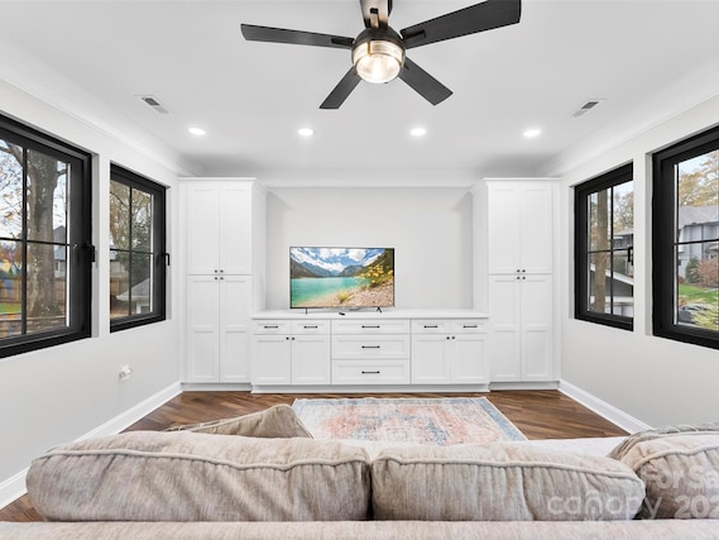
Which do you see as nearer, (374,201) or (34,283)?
(34,283)

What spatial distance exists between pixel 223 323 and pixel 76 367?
58.7 inches

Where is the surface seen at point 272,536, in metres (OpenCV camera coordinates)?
(-0.14, 0.44, 0.66)

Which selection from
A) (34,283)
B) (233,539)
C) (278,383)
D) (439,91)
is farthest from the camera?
(278,383)

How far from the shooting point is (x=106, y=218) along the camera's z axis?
3055mm

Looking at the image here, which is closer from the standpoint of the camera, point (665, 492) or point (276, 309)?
point (665, 492)

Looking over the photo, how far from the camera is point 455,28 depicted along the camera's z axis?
63.3 inches

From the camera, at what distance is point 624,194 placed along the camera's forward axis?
3344 mm

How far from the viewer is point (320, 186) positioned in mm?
4654

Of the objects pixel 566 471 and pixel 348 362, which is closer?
pixel 566 471

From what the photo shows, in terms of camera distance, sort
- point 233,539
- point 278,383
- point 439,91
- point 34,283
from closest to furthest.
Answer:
point 233,539
point 439,91
point 34,283
point 278,383

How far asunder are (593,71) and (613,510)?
2.49 metres

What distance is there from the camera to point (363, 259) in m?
4.46

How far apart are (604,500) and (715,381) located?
232 centimetres

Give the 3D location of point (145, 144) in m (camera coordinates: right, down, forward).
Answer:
(-1.86, -1.09, 3.49)

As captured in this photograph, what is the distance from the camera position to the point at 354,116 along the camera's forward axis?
3.07 m

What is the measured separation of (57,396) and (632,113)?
14.5ft

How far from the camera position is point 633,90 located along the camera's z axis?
2.58 meters

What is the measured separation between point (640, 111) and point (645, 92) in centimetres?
27

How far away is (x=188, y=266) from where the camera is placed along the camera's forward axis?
4127 mm

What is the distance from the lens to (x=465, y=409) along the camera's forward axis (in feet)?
11.7

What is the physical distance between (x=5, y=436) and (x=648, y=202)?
172 inches

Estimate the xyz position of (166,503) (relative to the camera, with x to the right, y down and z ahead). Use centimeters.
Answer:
(-36, 44, 74)
